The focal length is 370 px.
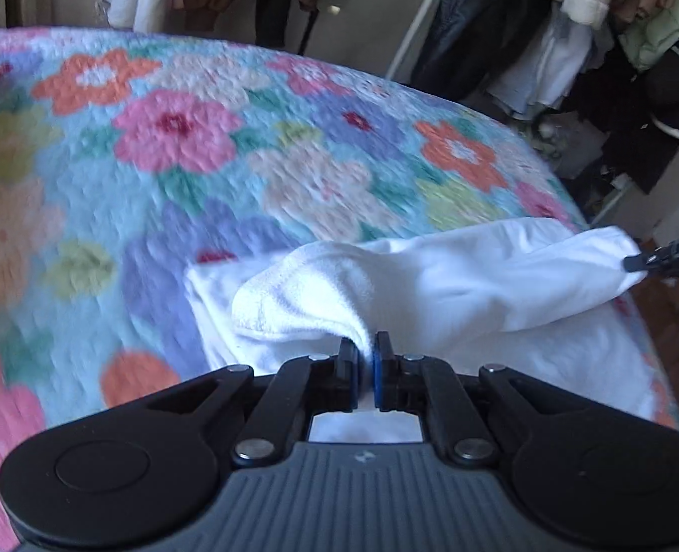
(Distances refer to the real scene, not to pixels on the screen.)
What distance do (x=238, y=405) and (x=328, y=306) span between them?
71 millimetres

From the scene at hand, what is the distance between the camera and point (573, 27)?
76.4 centimetres

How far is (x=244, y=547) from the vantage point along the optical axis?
41 mm

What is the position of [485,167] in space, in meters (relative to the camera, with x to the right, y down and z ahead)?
(0.240, -0.178, 0.566)

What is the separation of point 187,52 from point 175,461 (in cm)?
59.6

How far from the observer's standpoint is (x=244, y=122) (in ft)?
1.35

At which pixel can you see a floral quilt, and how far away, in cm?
[181,144], 35.2 cm

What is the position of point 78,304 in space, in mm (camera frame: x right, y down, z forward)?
(-193, 24, 228)

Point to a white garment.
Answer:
[457,284]

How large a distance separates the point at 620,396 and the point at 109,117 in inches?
27.22

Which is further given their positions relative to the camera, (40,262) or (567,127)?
(567,127)

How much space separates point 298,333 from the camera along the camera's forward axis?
5.82 inches

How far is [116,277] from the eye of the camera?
0.25 m

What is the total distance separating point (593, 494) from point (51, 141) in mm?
468

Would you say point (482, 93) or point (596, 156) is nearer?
point (482, 93)

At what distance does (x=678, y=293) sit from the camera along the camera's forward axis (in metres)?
1.95

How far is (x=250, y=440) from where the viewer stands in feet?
0.21

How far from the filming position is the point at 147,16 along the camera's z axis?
58.2cm

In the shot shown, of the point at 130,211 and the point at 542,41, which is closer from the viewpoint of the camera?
the point at 130,211
